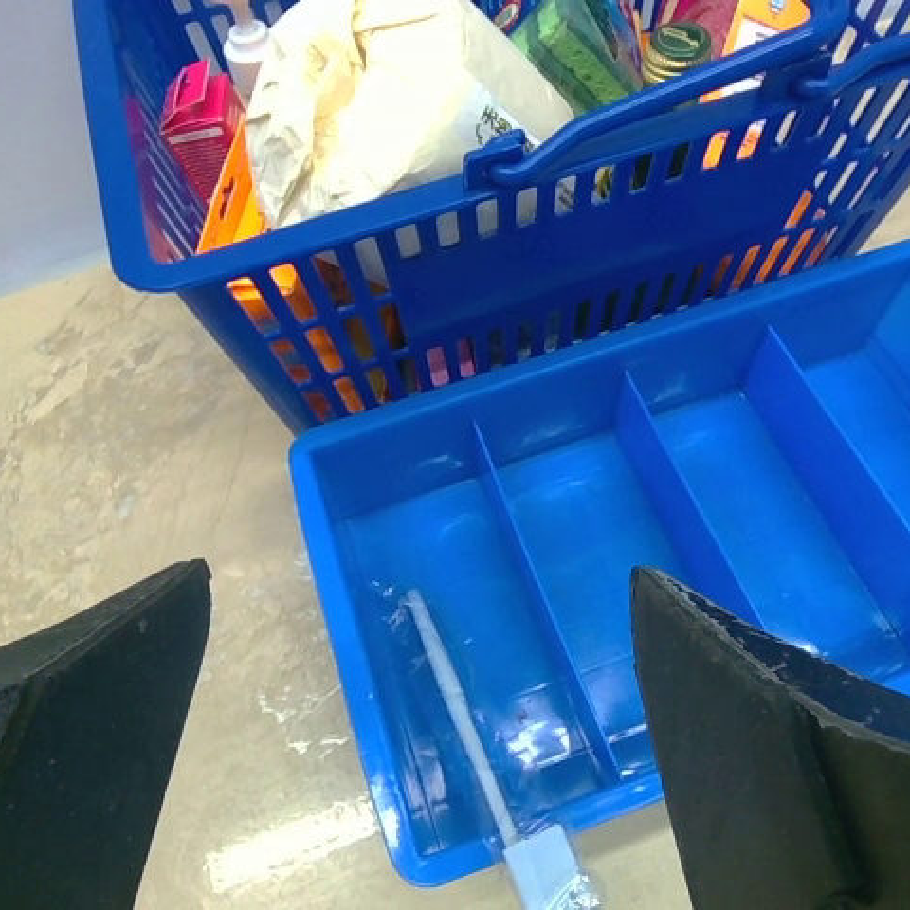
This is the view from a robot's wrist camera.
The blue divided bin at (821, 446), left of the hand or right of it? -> Right.
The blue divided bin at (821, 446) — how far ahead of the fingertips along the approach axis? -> 17.3 cm.
